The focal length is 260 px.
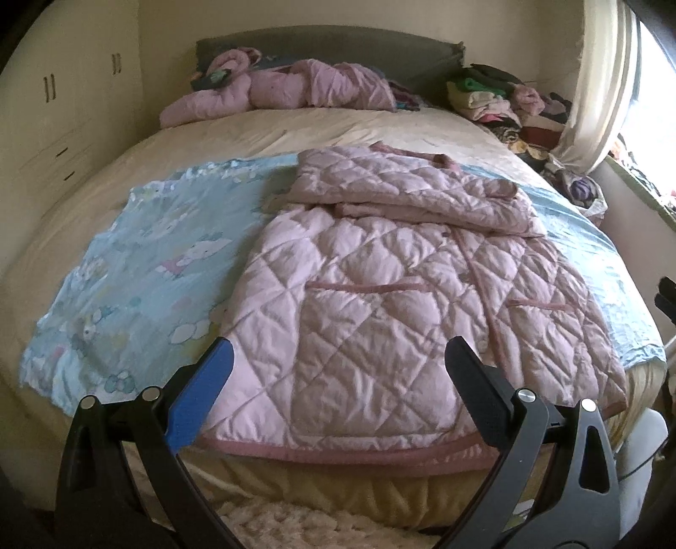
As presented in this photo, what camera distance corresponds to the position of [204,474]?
0.161 m

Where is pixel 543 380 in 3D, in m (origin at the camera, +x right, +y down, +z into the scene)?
(0.217, 0.115, 0.189)

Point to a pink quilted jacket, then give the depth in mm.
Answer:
(359, 296), 274 mm

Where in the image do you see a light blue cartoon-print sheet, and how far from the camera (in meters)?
(140, 270), 0.323 meters

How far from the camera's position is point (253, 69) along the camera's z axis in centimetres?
114.6

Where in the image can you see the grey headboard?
(321, 42)

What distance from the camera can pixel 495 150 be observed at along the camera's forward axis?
894 millimetres

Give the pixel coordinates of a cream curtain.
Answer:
(600, 85)

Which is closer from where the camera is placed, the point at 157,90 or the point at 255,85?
the point at 255,85

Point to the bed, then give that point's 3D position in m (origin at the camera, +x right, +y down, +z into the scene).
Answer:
(127, 169), at (-0.787, -0.378, 0.677)

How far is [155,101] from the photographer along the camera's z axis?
162.6 centimetres

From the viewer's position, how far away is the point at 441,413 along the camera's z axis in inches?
7.31

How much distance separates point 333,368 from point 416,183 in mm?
314

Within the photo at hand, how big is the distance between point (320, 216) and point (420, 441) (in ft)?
1.049

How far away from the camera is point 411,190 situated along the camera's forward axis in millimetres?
376

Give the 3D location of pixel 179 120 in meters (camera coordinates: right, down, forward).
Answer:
(-0.874, -0.830, 1.062)

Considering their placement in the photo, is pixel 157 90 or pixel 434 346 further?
pixel 157 90

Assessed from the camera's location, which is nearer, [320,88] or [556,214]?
[556,214]

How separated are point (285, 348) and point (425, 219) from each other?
0.291 meters

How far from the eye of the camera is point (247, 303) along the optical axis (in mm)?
252

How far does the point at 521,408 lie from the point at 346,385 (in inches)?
6.78

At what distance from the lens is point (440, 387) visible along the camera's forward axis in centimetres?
19.9
